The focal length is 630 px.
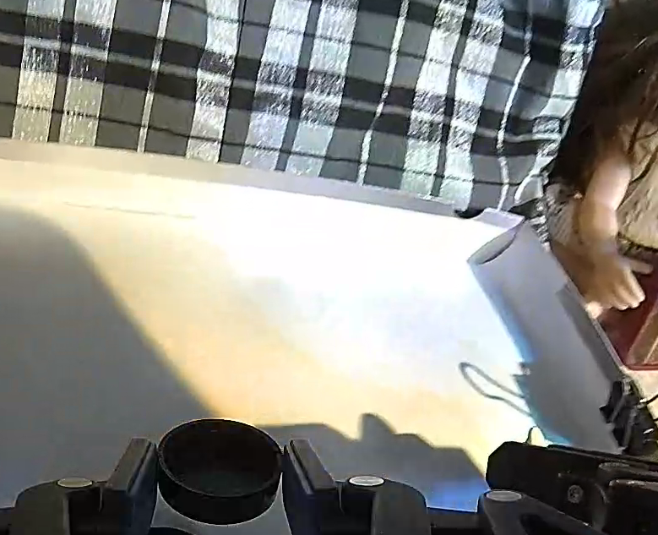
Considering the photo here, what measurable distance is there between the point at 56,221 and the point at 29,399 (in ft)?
0.31

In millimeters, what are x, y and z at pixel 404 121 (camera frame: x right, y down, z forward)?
(40, -76, 322)

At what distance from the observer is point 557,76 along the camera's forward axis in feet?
1.07

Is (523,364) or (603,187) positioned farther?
(603,187)

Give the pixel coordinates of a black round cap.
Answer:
(220, 489)

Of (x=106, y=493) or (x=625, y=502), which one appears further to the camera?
(x=625, y=502)

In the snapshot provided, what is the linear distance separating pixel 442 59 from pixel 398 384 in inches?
6.75

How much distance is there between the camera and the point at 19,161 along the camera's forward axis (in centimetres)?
24.7

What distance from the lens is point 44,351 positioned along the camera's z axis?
206 millimetres

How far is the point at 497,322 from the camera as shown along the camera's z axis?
1.029 feet

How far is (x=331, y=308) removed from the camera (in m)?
0.28

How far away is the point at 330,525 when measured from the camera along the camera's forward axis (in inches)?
3.82

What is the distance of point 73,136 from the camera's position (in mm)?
274

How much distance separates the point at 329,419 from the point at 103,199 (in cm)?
13.8

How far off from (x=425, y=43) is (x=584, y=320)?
15.9 centimetres

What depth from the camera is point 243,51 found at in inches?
11.38

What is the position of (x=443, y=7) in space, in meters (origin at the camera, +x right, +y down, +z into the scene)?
(0.064, -0.135, 0.308)
